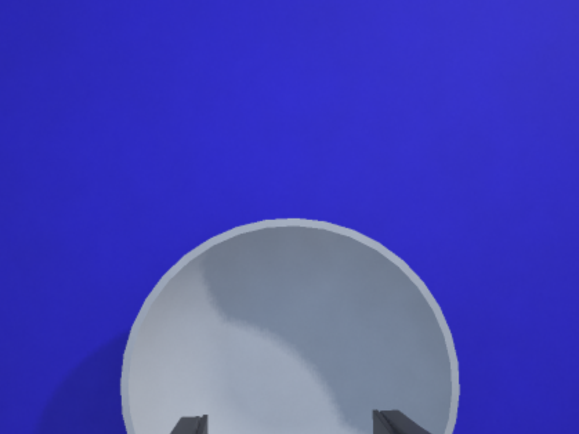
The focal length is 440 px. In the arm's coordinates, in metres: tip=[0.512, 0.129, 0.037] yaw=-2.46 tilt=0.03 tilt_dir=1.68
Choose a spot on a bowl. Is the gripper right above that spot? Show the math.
Bowl: pixel (289, 379)
Spot straight below the gripper: (280, 363)
Offset right in the image ≈ 0.004 m
Offset up in the image ≈ -0.007 m
Image right, in the arm's axes = (cos(yaw), sin(yaw)) = (cos(-2.46), sin(-2.46)) = (-0.777, -0.630)
Image up, in the arm's axes = (-sin(yaw), cos(yaw)) = (0.630, -0.777)
Move = offset right · image right + offset up · image up = 0.004 · (-0.777, -0.630) + (-0.007) · (0.630, -0.777) = (-0.008, 0.003) m
Goal = tip + move = (0.512, 0.129) + (-0.008, 0.003) = (0.504, 0.132) m
Distance to move = √((-0.008)² + 0.003²) = 0.009 m
Lined up (within 0.02 m)? 0.009 < 0.02, so yes
